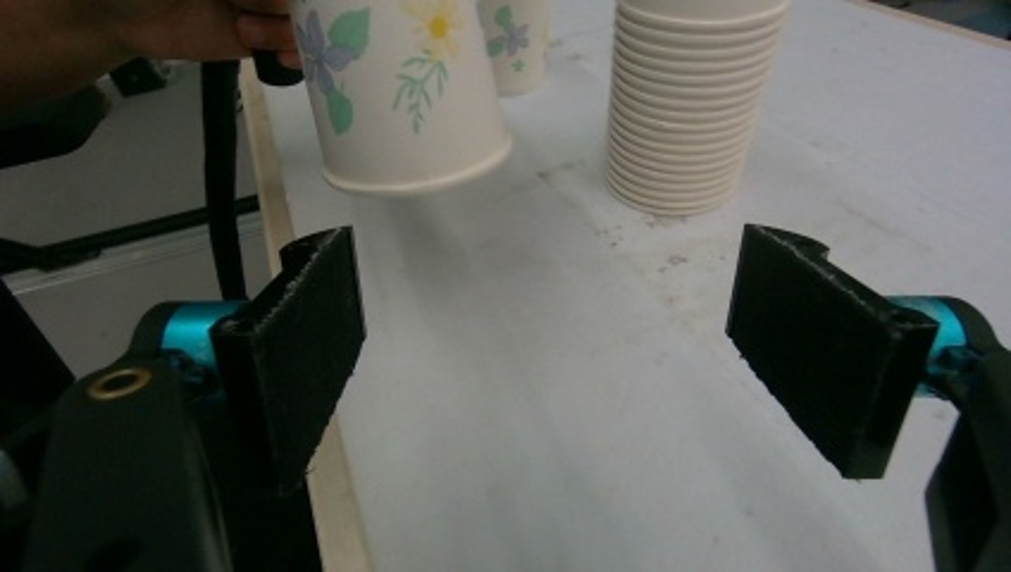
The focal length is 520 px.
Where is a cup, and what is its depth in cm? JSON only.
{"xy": [411, 134], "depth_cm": 15.2}
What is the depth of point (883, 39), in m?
0.40
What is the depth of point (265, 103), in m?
0.40
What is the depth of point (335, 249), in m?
0.10
